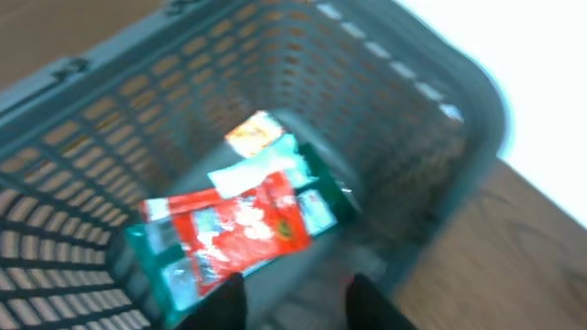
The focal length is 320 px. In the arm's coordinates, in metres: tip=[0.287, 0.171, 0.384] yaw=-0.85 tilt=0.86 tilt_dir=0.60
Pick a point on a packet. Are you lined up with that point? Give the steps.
Packet: at (243, 228)
Where the gripper would land if lowered straight down: (255, 305)
Gap right in the image ≈ -0.022 m
Gap up in the image ≈ 0.096 m
Image right, in the arm's axes = (cos(yaw), sin(yaw)) = (cos(-0.85), sin(-0.85)) = (0.660, -0.751)
Image up, in the arm's axes = (-sin(yaw), cos(yaw)) = (0.751, 0.660)
Move = gap right × image right + gap up × image up = -0.022 × (0.660, -0.751) + 0.096 × (0.751, 0.660) = (0.058, 0.080) m
New position = tip + move = (0.287, 0.171) + (0.058, 0.080) = (0.345, 0.251) m
Distance to move = √(0.058² + 0.080²) = 0.099 m
Lined up (within 0.02 m)? 0.099 ≥ 0.02, so no
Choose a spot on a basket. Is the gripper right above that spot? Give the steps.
Basket: at (86, 187)
Where the gripper would land if lowered straight down: (255, 305)
Gap right in the image ≈ -0.186 m
Gap up in the image ≈ 0.111 m
Image right, in the arm's axes = (cos(yaw), sin(yaw)) = (cos(-0.85), sin(-0.85)) = (0.660, -0.751)
Image up, in the arm's axes = (-sin(yaw), cos(yaw)) = (0.751, 0.660)
Move = gap right × image right + gap up × image up = -0.186 × (0.660, -0.751) + 0.111 × (0.751, 0.660) = (-0.039, 0.213) m
New position = tip + move = (0.287, 0.171) + (-0.039, 0.213) = (0.248, 0.384) m
Distance to move = √((-0.039)² + 0.213²) = 0.217 m
Lined up (within 0.02 m)? 0.217 ≥ 0.02, so no
